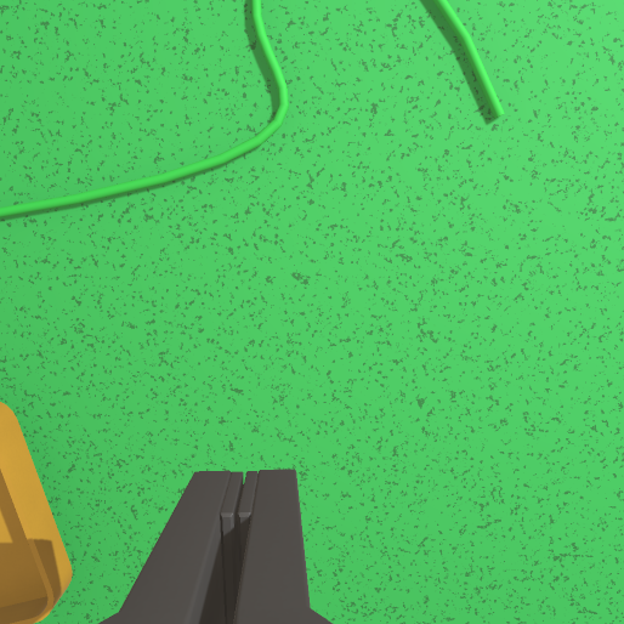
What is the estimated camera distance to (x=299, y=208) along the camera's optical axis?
0.20m

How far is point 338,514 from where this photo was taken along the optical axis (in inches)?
8.54

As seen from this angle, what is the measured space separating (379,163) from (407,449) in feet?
0.37

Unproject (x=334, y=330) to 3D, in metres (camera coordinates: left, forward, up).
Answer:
(-0.009, 0.205, -0.007)

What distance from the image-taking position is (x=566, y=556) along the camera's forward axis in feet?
0.72

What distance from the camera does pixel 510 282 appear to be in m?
0.20

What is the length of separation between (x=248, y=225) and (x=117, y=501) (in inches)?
5.00

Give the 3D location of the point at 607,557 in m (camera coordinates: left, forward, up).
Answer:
(-0.121, 0.218, -0.101)

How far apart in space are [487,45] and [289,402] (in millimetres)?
151

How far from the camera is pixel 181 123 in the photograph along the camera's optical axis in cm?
19.3

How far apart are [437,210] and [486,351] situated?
0.06m

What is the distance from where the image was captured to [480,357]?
0.21 meters

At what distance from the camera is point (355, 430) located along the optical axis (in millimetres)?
211

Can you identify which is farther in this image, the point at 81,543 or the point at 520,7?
the point at 81,543

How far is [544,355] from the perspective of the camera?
0.20m

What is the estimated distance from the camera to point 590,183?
19.5cm

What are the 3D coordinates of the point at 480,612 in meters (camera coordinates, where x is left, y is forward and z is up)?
(-0.071, 0.223, -0.126)

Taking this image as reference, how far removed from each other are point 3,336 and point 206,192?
100 mm

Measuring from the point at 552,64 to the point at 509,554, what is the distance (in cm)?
19.1
